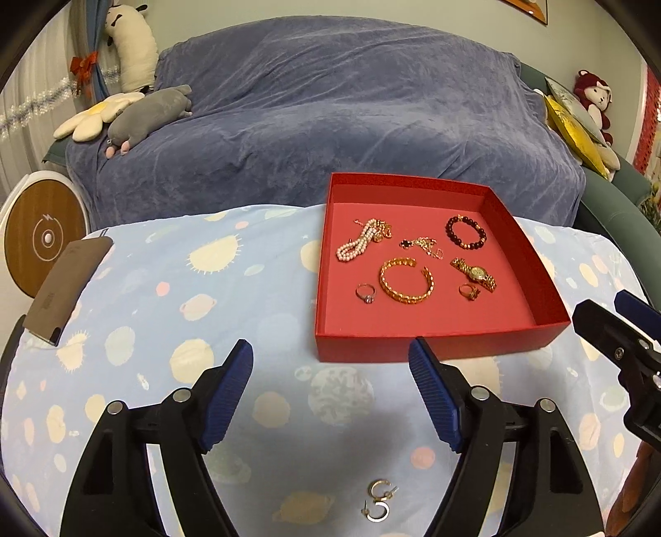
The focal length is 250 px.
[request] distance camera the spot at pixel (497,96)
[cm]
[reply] 81.4 cm
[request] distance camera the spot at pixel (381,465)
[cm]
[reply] 14.7 cm
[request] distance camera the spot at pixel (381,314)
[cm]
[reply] 23.6 cm
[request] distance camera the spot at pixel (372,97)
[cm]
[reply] 83.3 cm
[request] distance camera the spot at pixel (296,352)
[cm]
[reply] 21.1 cm
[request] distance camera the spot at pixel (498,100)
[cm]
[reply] 81.2 cm
